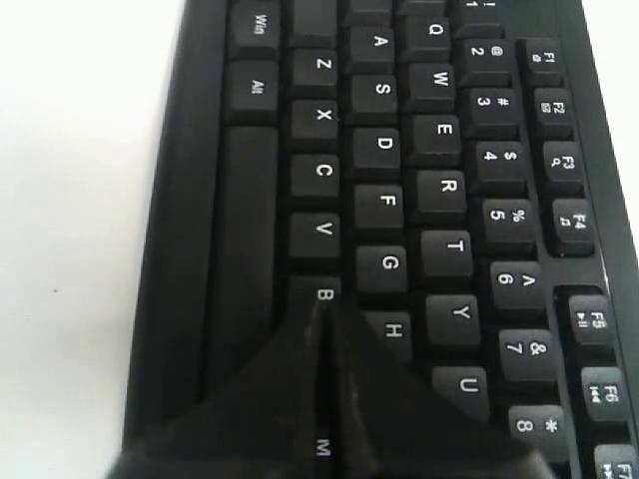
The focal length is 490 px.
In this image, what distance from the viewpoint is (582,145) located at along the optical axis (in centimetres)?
15.6

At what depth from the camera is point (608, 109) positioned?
175 mm

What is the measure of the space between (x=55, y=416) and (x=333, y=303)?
92 millimetres

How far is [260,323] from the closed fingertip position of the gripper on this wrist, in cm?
2.3

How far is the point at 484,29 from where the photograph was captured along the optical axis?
0.548 feet

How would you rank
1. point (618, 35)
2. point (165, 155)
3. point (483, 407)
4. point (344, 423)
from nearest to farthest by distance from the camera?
point (344, 423), point (483, 407), point (165, 155), point (618, 35)

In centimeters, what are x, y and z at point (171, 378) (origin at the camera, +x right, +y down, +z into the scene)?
(-3.9, 4.2, 13.2)

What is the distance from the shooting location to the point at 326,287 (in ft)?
0.45

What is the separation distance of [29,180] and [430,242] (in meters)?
0.13

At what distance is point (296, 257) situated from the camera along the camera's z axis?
139mm

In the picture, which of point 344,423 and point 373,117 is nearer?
point 344,423

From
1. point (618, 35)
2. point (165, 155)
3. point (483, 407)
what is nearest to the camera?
point (483, 407)

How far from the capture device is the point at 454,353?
13.3 cm

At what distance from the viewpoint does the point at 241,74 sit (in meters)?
0.16

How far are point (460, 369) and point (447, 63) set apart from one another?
0.10m

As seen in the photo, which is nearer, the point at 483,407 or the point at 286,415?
the point at 286,415

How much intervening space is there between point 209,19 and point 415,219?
98 mm

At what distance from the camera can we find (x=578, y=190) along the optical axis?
15.0 centimetres

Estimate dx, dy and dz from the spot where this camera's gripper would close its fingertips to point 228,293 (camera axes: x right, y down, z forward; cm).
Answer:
(-2.7, -1.3, 1.7)

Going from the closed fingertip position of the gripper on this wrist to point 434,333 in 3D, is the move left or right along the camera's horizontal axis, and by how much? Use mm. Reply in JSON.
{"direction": "right", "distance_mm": 30}

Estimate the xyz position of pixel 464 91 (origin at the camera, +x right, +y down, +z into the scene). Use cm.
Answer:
(4.7, -4.1, 15.9)

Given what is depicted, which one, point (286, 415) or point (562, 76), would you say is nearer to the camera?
point (286, 415)

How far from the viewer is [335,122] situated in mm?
153

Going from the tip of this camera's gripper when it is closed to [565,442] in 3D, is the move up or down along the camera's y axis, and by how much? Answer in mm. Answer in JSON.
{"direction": "down", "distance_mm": 23}

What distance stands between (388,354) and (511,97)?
0.11m

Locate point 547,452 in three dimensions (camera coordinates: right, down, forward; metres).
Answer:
(0.057, 0.058, 0.125)
